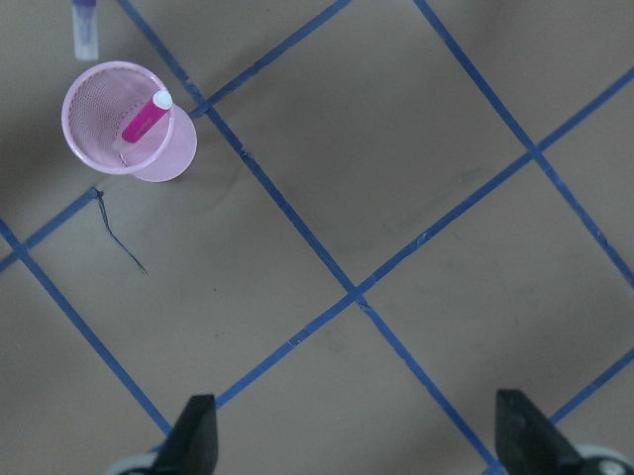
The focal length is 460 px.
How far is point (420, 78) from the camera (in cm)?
47.6
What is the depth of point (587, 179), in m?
0.48
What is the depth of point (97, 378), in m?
0.47
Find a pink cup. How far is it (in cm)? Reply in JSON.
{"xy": [109, 94], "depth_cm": 41.0}
